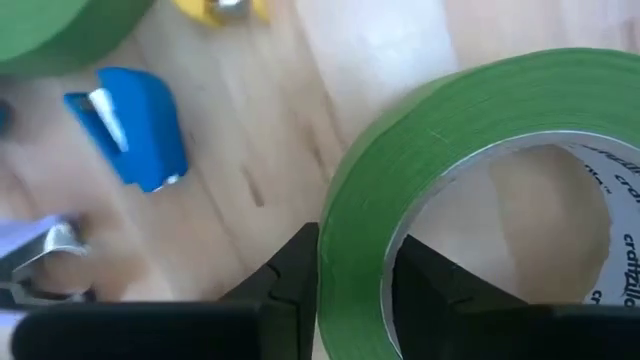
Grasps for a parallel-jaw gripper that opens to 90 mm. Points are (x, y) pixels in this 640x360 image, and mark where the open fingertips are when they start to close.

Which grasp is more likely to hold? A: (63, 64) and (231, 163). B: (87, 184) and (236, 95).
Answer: B

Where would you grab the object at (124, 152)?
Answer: [[96, 161], [207, 96]]

